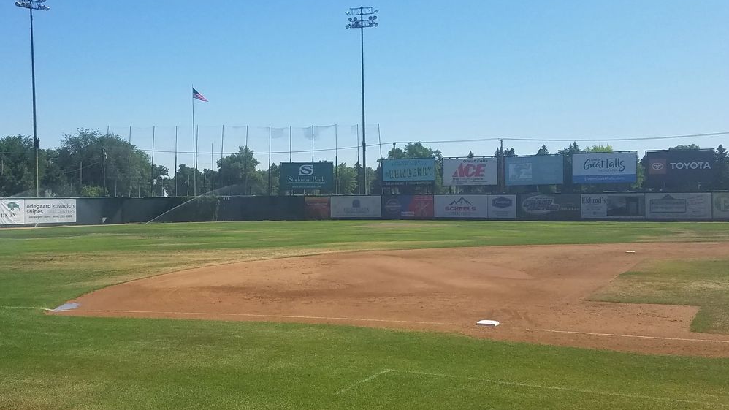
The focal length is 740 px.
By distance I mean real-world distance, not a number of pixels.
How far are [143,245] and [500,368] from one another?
968 inches

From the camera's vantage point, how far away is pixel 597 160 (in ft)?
232

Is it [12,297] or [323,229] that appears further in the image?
[323,229]

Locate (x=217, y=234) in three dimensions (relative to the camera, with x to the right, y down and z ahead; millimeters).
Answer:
(-8296, 1692, 41480)

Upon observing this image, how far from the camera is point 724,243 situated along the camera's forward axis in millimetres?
31300

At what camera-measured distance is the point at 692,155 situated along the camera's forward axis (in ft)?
217

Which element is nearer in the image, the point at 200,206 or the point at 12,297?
the point at 12,297

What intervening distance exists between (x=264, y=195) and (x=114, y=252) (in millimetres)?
44439

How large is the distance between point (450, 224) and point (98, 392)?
158 feet

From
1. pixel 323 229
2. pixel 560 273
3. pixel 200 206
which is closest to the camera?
pixel 560 273

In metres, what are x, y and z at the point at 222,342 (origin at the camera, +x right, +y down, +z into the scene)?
(-2.21, 2.13, 11.54)

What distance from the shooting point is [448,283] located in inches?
745

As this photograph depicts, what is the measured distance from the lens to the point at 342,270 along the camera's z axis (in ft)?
69.7

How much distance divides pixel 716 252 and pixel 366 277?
13789mm

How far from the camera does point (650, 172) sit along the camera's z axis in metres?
66.9

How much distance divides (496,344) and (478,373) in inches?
86.9

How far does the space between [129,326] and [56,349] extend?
2067mm

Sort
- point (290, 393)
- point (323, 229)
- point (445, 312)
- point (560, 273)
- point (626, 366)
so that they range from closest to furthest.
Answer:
point (290, 393) → point (626, 366) → point (445, 312) → point (560, 273) → point (323, 229)

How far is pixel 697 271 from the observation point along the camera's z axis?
21.0 m

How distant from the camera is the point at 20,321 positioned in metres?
13.3

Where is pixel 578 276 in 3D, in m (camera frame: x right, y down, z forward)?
(5.51, 1.84, 20.21)

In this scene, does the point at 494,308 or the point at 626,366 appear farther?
the point at 494,308

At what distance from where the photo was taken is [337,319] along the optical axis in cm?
1409
